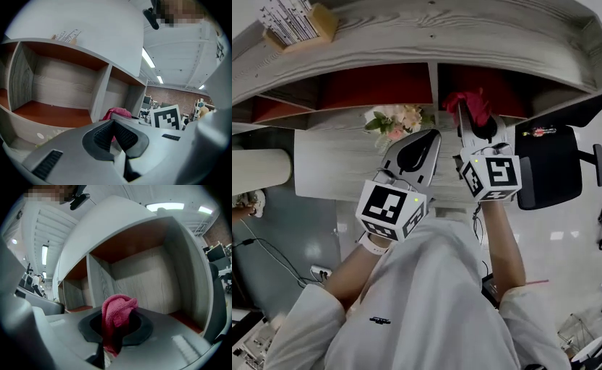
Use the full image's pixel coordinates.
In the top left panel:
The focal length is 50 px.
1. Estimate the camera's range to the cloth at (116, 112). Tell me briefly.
177 millimeters or so.
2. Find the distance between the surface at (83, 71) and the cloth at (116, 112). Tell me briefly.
The distance is about 228 millimeters.
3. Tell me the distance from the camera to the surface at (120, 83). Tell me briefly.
The camera is 360 millimeters from the surface at (120, 83).
